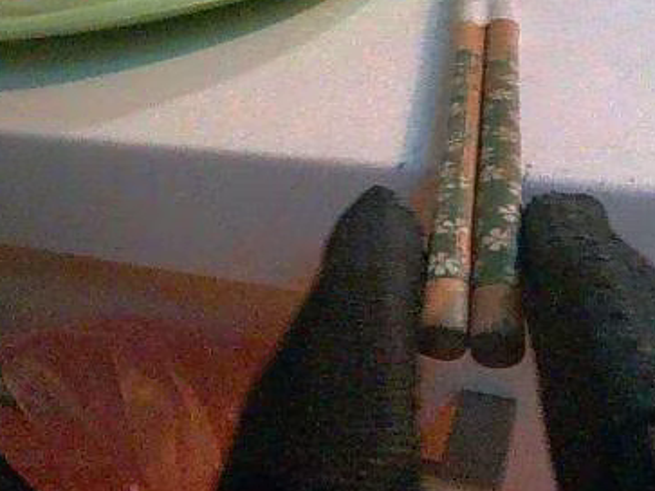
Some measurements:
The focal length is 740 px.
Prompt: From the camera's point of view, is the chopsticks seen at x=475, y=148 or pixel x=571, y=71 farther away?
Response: pixel x=571, y=71

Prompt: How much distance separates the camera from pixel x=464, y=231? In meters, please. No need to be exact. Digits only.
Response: 0.10

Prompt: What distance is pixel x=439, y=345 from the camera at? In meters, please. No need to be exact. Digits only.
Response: 0.09

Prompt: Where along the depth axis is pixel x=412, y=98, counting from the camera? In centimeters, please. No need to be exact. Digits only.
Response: 15

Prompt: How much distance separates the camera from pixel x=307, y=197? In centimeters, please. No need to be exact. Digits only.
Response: 14

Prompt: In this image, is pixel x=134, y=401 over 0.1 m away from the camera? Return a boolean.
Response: true

